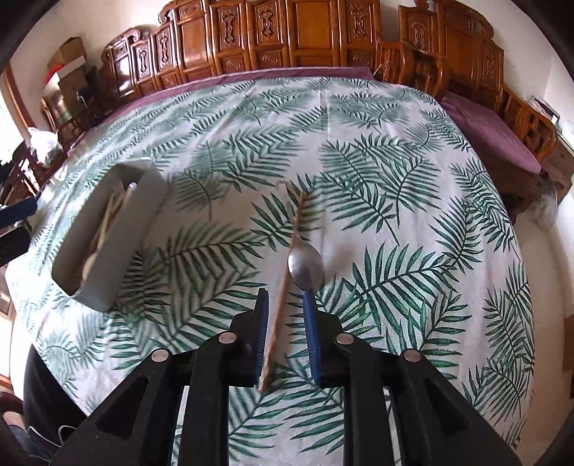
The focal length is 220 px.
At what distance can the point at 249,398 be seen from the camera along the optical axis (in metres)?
0.145

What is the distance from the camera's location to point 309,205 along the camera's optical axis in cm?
24.0

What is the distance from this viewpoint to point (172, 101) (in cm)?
52.3

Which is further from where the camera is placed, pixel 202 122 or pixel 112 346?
pixel 202 122

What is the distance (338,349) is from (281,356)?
106 mm

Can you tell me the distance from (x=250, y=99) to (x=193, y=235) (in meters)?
0.367

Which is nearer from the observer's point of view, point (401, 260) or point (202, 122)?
point (401, 260)

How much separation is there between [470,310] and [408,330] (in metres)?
0.079

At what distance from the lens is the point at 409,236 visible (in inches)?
8.17

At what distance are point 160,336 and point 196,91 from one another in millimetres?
690

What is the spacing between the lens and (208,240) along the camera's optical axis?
22.9cm

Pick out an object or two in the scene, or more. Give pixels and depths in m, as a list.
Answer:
- metal spoon (305, 267): 0.188 m
- round table (413, 161): 0.267 m
- chopstick (282, 298): 0.189 m
- tray (118, 244): 0.201 m

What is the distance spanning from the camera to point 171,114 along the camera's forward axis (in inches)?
18.03

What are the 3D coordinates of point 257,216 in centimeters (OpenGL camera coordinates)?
(-3.1, 2.8, -23.9)

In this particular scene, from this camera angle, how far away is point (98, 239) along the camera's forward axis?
0.242 meters

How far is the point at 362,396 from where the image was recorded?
0.049 metres

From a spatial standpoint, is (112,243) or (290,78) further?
(290,78)

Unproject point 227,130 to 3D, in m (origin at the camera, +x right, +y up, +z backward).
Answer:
(-0.105, 0.200, -0.351)
